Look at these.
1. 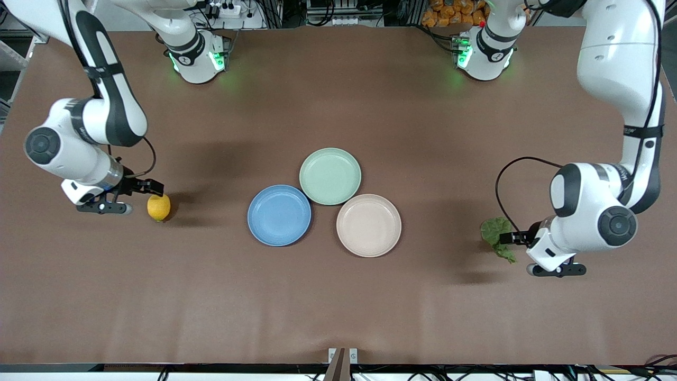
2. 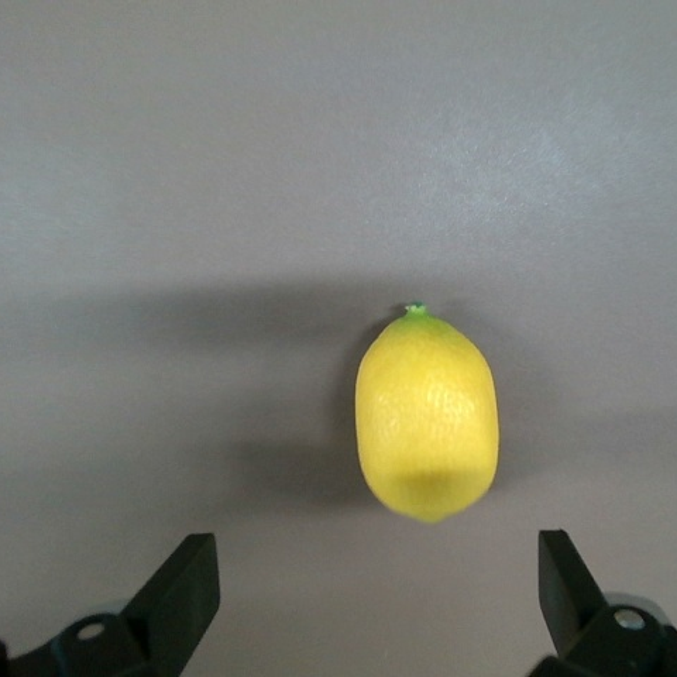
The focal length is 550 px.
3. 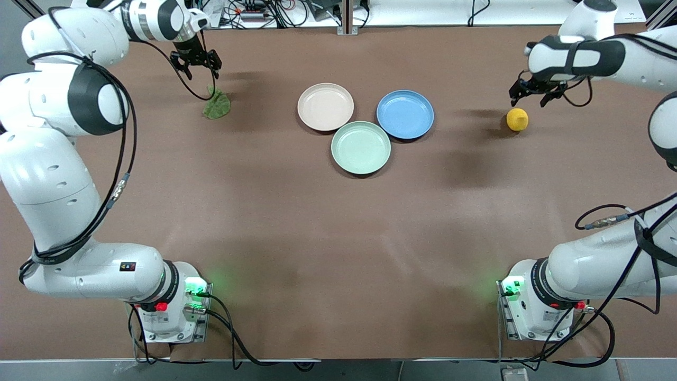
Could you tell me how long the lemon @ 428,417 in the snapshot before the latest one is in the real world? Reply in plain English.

I make the lemon @ 428,417 in the snapshot before the latest one about 0.089 m.

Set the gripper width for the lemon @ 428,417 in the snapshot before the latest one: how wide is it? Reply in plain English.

My estimate is 0.059 m.

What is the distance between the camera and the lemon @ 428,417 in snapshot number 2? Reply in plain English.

The lemon @ 428,417 in snapshot number 2 sits about 0.210 m away.

